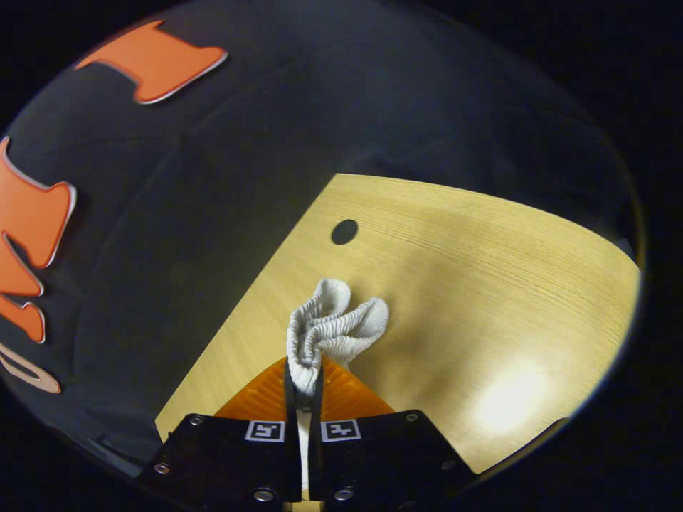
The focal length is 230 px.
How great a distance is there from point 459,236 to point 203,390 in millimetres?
490

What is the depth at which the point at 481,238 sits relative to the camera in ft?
0.710

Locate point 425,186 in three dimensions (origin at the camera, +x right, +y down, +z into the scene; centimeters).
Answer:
(12.9, -11.6, 31.3)

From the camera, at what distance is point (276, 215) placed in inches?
18.87

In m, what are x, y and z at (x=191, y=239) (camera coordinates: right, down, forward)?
(-0.291, -0.040, 0.377)

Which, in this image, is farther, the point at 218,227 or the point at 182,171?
the point at 218,227

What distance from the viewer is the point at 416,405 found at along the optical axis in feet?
0.495

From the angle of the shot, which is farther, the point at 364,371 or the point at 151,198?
the point at 151,198

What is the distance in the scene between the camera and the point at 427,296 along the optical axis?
21.6 centimetres

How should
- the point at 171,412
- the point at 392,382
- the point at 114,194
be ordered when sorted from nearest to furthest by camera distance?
1. the point at 392,382
2. the point at 114,194
3. the point at 171,412

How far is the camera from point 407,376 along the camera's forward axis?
6.91 inches

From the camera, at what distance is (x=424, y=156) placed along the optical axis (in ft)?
1.655

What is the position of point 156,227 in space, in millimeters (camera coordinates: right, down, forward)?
(-333, -63, 314)

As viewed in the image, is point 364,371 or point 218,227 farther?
point 218,227

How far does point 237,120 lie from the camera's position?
1.085 ft

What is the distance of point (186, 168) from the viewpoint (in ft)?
1.017

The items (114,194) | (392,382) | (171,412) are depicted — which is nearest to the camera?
(392,382)

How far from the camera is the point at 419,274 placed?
235mm

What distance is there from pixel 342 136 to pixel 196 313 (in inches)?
23.07

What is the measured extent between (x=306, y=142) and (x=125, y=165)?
38.9cm

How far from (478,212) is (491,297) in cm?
12.0

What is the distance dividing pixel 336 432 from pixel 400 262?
22.0cm

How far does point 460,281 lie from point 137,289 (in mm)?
538
